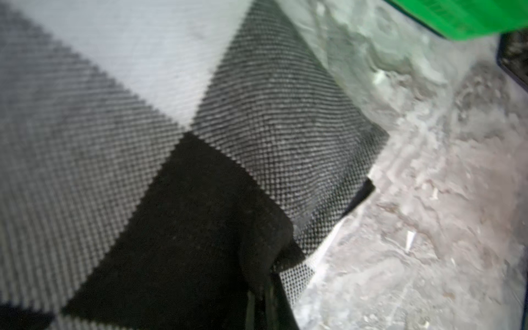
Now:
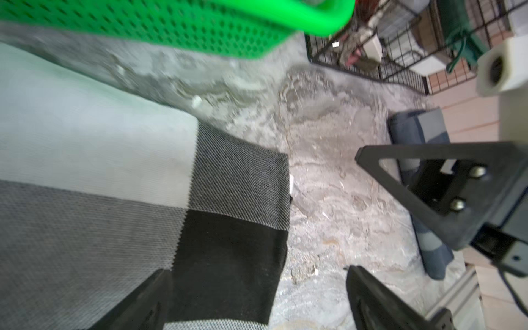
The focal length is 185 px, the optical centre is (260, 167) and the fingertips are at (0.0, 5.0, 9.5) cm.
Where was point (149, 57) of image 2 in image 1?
[351, 1]
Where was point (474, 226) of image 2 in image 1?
out of view
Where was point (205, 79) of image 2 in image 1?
[395, 51]
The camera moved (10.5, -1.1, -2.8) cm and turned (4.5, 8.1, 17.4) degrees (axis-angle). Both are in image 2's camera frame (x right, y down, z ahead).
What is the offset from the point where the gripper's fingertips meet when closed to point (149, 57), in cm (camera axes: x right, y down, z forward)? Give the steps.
Match in image 1: (351, 1)
Lens distortion: small
Corrected for the turn = (351, 1) rotated by (-4.5, -8.1, -17.4) degrees = (271, 17)
Parallax in x = 271 - 149 = 122 px
Pixels from centre = 271 - 260 = 11 px
Depth = (focal length * move right - pixels from centre * move ahead) / parallax = (185 * 10.5 - 11 * (-2.8)) / 122 = (1942.5 - (-30.8)) / 122 = 1973.3 / 122 = 16.2 cm
Right of the camera: about -9.8 cm
Down from the camera: about -9.2 cm
Offset = (right, down, depth) - fingertips = (-9.8, -9.2, 16.2) - (0.0, 5.0, 9.5) = (-9.8, -14.2, 6.7) cm
Is that point where the fingertips would close? no
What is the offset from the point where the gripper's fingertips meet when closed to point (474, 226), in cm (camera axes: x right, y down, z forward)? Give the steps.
Match in image 1: out of view, so can't triangulate
Estimated depth: about 10.6 cm
Right of the camera: about 12.3 cm
Down from the camera: about 3.2 cm
Offset = (right, down, depth) - fingertips = (12.3, 3.2, 10.6) - (0.0, 5.0, 9.5) = (12.3, -1.8, 1.1) cm
Is that point where the fingertips would close? no
